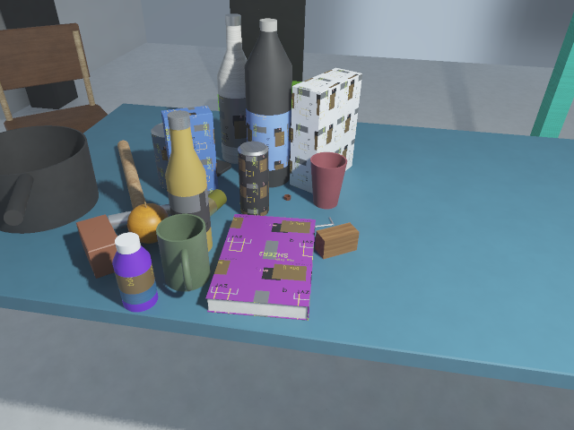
1. What's the camera depth reading for the bottle at x=270, y=100?
803 mm.
2. what is the distance from camera to point x=11, y=334 minus the distance to the block at x=336, y=240
Roughly 909 mm farther from the camera.
3. Distance of the mug at x=184, y=252 from camera < 900 mm? (yes/no)
yes
